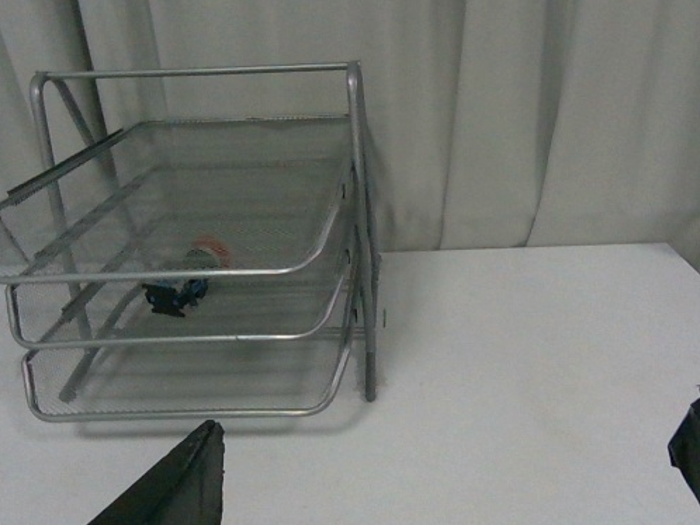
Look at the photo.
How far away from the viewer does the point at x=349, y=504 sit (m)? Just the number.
0.39
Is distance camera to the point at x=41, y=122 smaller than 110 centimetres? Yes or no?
Yes
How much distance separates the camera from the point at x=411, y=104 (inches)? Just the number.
25
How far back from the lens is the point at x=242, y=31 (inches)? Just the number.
24
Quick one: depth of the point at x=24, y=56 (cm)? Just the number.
63
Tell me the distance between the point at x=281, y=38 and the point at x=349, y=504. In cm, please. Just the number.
47
